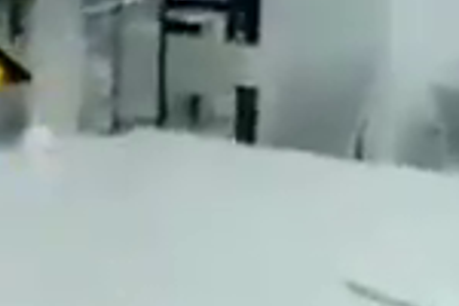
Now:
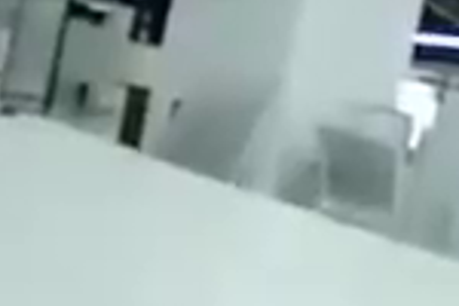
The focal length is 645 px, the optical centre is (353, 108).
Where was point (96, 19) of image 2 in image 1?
[192, 31]
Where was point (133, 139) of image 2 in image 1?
[248, 136]
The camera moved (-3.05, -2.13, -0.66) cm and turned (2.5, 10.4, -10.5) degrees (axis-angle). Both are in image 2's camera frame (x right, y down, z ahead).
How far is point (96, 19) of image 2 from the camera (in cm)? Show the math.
In image 1: (192, 31)
Lens distortion: too large to triangulate
Estimated depth: about 480.3 cm
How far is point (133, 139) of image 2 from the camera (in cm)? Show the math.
In image 1: (248, 136)
Lens distortion: too large to triangulate
Estimated depth: about 325.8 cm
